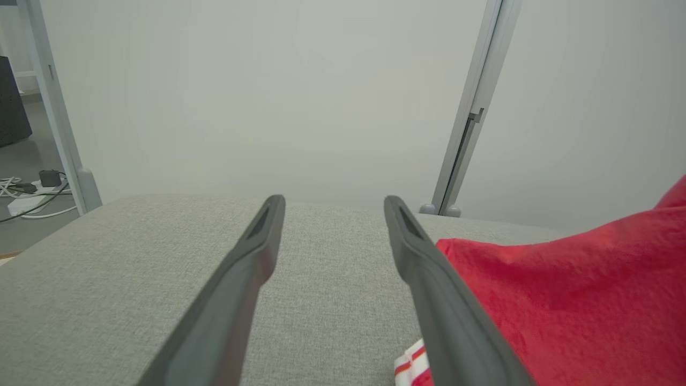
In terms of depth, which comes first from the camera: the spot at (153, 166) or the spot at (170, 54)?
The spot at (170, 54).

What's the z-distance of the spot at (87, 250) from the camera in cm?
Roughly 28.3 cm.

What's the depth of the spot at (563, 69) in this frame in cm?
About 54.8 cm.

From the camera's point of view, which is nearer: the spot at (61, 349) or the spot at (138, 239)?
The spot at (61, 349).

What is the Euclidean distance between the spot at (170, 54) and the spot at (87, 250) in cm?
~47.9 cm

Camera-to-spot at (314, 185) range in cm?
Depth: 70.7 cm.

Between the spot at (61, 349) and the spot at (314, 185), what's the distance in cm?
~55.5 cm

